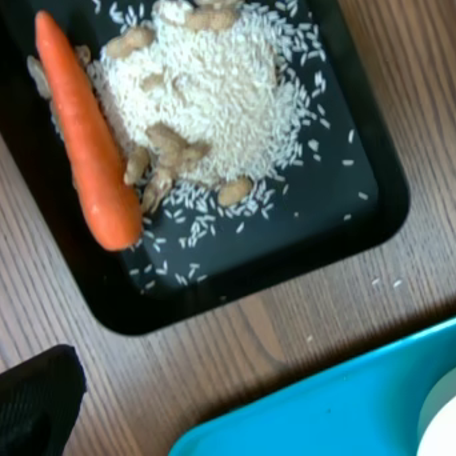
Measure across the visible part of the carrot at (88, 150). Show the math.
Actual size ≈ 13.5 cm
Edge pixels: (37, 13), (125, 247)
Apparent size = √((125 − 37)² + (247 − 13)²) = 250 px
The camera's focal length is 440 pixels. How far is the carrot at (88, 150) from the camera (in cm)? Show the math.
Depth = focal length × actual size / apparent size = 440 × 13.5 / 250 = 23.8 cm
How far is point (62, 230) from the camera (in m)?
0.24
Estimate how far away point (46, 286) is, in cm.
28.4
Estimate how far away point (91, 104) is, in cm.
24.2
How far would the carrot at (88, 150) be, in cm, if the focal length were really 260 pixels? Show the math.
Depth = focal length × actual size / apparent size = 260 × 13.5 / 250 = 14.0 cm
